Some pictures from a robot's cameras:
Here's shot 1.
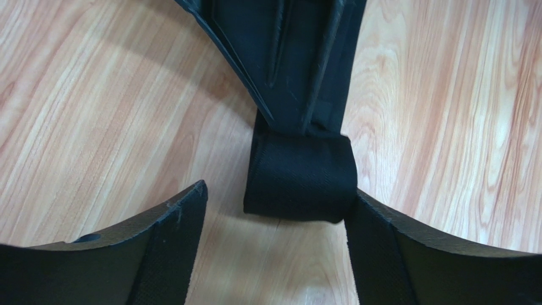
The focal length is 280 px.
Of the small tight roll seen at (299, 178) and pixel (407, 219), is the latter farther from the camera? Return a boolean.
False
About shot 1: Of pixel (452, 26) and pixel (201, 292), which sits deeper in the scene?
Pixel (452, 26).
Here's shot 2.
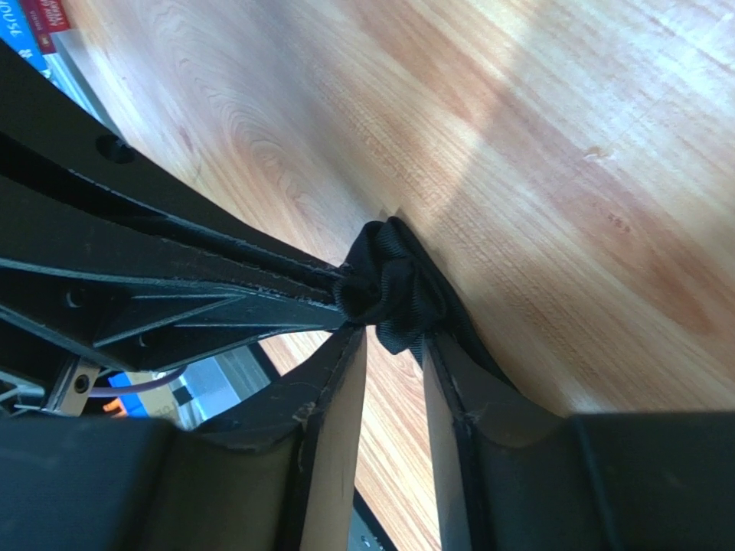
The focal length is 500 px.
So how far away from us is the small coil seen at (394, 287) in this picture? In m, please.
Approximately 0.141 m.
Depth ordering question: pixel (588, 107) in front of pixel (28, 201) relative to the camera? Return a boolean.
True
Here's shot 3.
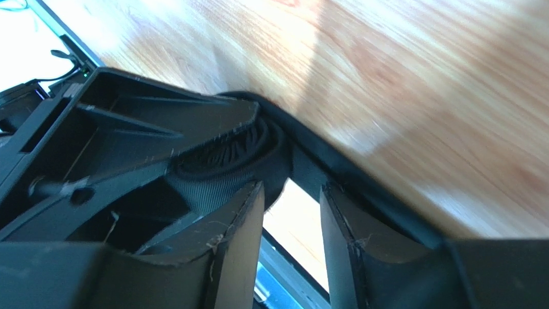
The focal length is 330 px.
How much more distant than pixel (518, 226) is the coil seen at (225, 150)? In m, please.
Approximately 0.056 m.
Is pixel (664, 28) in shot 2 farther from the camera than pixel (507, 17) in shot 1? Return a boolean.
False
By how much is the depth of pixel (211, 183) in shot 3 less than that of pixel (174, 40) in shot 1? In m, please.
0.027 m.
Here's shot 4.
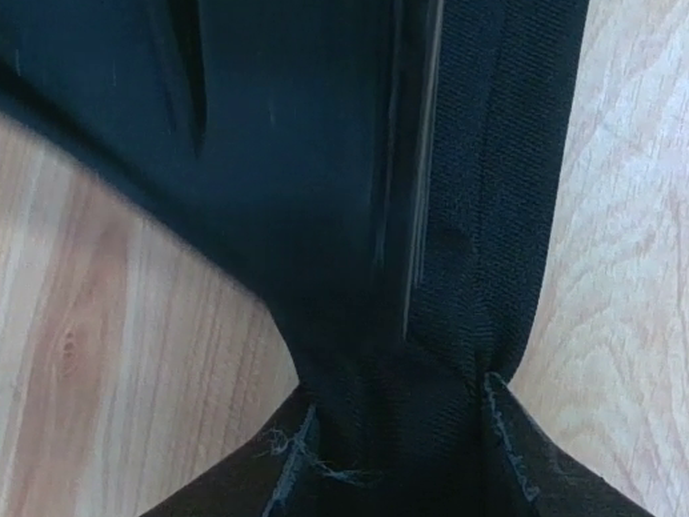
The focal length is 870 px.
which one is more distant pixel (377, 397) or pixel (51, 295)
Pixel (51, 295).
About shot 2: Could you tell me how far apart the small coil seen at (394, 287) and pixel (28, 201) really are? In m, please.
Approximately 0.091 m.
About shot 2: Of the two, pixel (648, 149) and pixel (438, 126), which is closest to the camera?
Pixel (648, 149).
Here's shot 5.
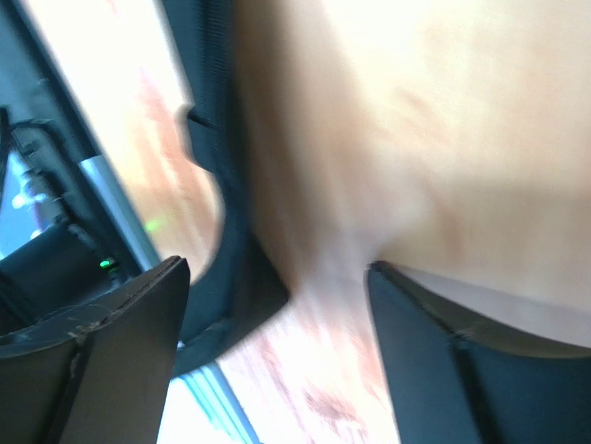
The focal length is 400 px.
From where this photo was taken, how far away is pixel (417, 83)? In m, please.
Approximately 0.103 m.
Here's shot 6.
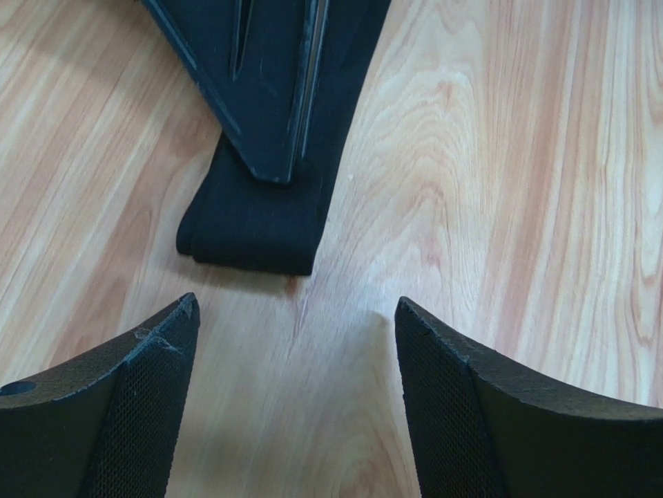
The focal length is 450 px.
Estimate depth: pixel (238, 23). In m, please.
Approximately 0.135 m.
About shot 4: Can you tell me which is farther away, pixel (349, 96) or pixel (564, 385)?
Pixel (564, 385).
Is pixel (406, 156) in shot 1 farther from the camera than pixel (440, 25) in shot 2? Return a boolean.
True
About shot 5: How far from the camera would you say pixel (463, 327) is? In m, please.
Approximately 0.083 m.
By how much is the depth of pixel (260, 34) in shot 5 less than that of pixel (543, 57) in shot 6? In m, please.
0.091 m.
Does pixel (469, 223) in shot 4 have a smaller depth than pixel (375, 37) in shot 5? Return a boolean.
False
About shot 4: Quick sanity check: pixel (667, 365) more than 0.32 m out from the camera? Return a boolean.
False
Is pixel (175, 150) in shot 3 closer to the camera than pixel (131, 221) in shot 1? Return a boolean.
False
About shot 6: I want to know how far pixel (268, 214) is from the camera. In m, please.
Approximately 0.145 m.
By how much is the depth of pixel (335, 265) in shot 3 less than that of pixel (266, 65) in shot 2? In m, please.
0.082 m.
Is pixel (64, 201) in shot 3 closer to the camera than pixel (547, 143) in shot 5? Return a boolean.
False
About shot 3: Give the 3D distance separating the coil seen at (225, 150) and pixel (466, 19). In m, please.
Approximately 0.104 m.
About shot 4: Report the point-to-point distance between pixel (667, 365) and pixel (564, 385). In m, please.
Approximately 0.018 m.
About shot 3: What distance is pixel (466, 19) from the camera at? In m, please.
Approximately 0.066 m.
